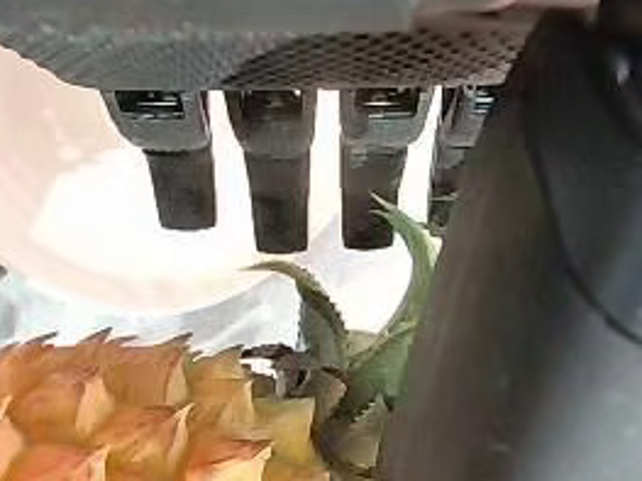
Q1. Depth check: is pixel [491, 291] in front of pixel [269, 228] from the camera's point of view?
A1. yes

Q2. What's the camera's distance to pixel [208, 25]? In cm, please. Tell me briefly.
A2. Somewhere near 6.5 centimetres.

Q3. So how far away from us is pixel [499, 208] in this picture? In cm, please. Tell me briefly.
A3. Pixel [499, 208] sits about 6.3 centimetres away.

